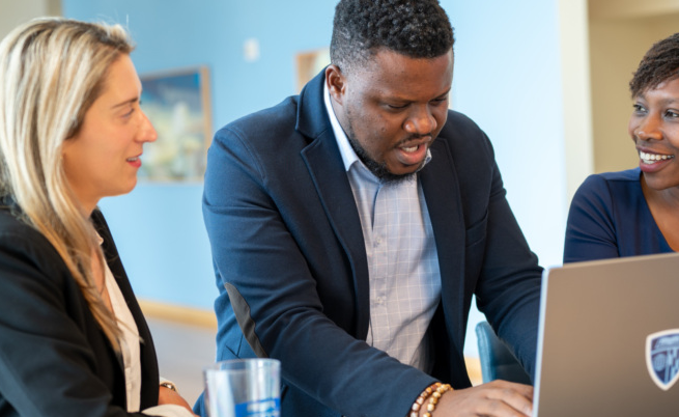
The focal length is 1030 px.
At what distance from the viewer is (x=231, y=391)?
1.15 m

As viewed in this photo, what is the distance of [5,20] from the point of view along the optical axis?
519 inches

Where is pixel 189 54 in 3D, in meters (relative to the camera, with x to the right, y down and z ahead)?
(-1.24, -1.27, 8.54)

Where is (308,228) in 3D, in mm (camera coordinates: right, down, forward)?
(-56, 37, 1859)

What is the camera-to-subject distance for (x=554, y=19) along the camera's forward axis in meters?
5.23

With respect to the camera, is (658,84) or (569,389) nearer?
(569,389)

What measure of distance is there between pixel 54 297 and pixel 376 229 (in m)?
0.78

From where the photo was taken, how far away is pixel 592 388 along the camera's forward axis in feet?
3.84

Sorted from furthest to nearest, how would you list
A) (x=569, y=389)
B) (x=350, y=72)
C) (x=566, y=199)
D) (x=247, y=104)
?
1. (x=247, y=104)
2. (x=566, y=199)
3. (x=350, y=72)
4. (x=569, y=389)

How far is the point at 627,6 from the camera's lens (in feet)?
20.7

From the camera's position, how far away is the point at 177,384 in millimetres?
5939

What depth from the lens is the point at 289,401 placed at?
1.93m

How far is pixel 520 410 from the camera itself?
1409 mm

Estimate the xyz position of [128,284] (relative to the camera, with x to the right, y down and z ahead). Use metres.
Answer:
(-0.34, 0.12, 1.66)

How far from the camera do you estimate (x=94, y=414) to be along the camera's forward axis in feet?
4.19

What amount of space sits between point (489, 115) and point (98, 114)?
4.49 meters

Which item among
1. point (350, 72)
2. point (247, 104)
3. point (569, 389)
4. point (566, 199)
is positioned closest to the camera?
point (569, 389)

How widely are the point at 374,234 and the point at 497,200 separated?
0.31 meters

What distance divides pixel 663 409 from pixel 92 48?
905mm

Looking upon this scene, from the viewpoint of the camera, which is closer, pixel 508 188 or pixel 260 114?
pixel 260 114

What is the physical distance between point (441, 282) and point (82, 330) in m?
0.81

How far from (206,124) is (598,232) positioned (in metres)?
6.39

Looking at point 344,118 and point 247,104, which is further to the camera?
point 247,104
